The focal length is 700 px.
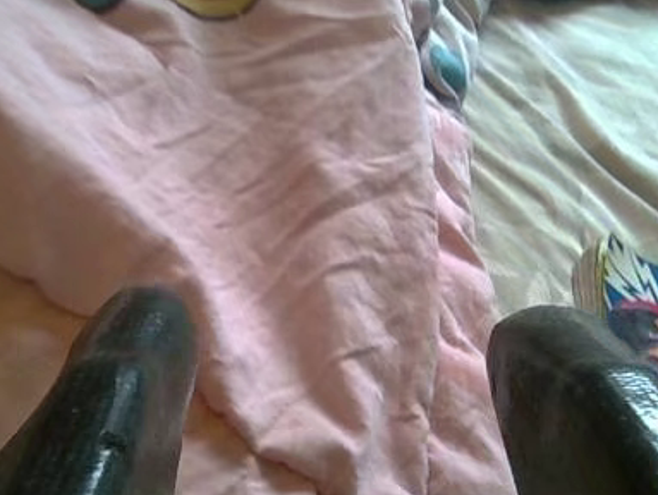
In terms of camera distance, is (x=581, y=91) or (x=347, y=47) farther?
(x=581, y=91)

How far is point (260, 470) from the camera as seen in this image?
194 mm

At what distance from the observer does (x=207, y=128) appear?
0.905ft

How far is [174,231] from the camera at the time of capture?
215 millimetres

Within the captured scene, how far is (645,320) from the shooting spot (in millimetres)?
309

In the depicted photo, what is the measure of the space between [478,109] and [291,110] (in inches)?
6.50

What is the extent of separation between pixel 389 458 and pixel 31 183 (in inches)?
5.29

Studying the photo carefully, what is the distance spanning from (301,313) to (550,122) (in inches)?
10.13

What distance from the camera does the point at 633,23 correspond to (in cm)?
57.5

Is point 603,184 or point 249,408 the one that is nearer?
point 249,408

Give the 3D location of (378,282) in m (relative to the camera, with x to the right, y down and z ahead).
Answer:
(0.017, 0.013, 0.244)

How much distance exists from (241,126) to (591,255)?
0.567 feet

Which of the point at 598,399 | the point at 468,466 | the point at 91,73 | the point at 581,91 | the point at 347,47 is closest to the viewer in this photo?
the point at 598,399

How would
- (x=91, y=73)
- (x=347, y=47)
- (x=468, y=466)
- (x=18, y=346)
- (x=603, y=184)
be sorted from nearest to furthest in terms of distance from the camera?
(x=18, y=346)
(x=468, y=466)
(x=91, y=73)
(x=347, y=47)
(x=603, y=184)

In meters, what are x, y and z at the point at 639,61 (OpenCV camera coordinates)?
(0.230, -0.138, 0.530)

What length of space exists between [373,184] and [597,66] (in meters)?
0.307

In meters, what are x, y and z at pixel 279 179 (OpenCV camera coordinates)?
(-0.019, -0.025, 0.263)

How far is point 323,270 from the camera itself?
0.793ft

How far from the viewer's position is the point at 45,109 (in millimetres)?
221

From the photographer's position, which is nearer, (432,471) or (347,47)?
(432,471)

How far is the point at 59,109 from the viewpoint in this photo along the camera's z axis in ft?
0.754

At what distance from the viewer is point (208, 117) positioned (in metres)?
0.279

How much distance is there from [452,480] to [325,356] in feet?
0.181
